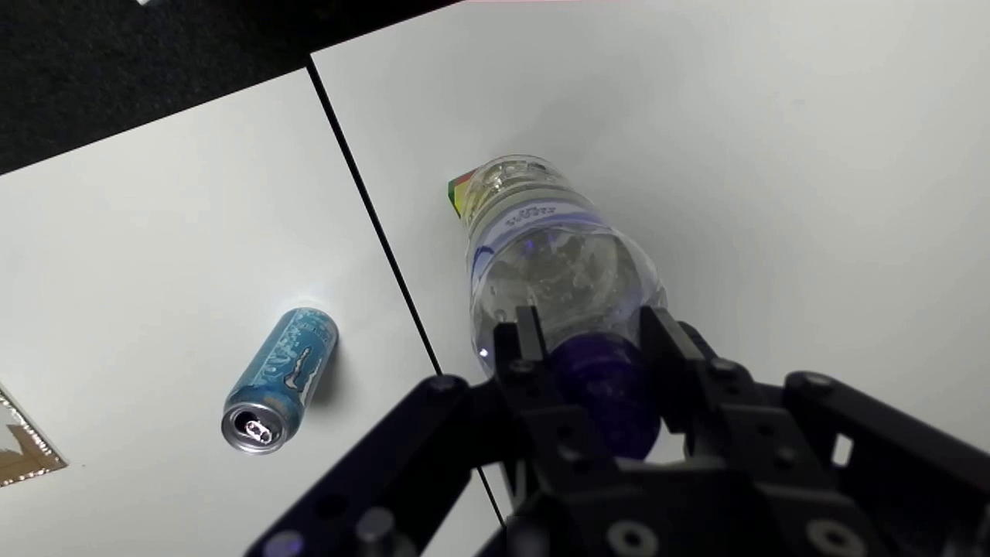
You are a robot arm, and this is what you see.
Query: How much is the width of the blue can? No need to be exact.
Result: Approximately 6 cm.
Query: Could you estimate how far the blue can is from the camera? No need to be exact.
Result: Around 47 cm.
